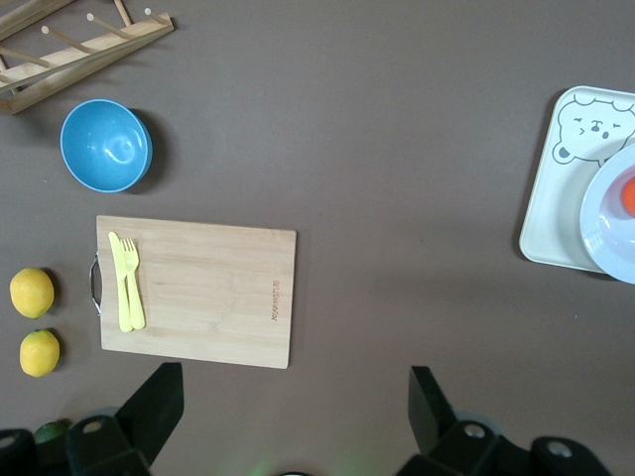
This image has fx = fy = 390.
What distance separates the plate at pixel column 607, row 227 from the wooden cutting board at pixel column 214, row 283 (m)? 0.627m
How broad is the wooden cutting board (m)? 0.324m
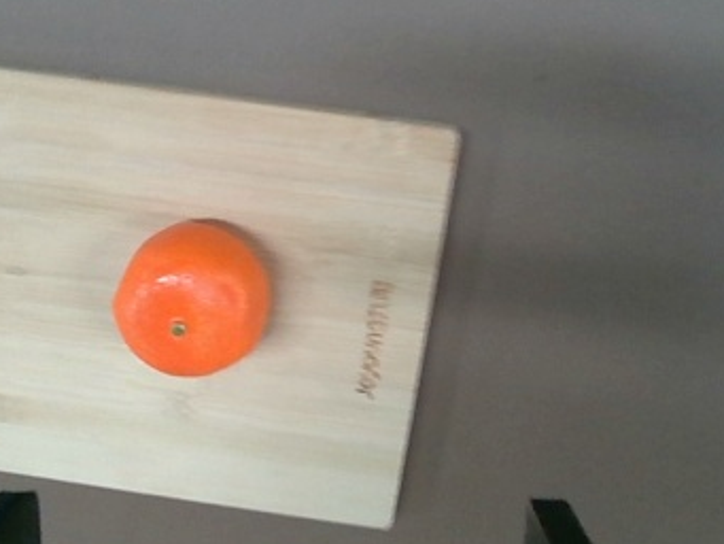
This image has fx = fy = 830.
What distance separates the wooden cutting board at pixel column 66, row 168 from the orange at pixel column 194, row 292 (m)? 0.104m
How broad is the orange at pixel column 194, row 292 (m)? 0.076m
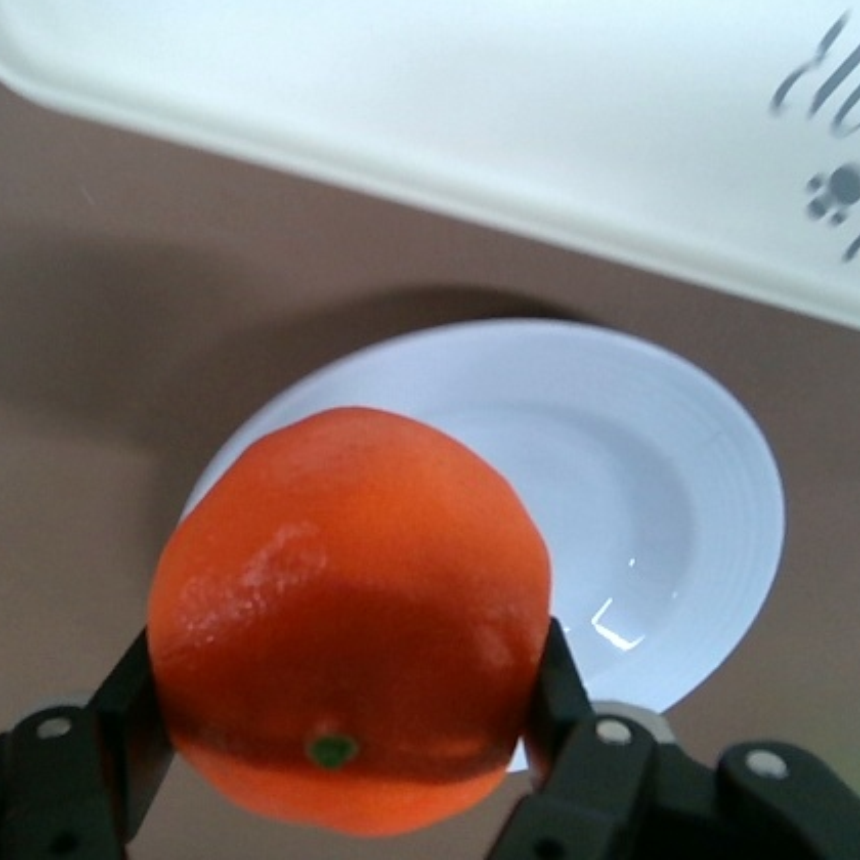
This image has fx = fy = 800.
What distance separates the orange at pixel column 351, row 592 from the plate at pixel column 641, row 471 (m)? 0.190m
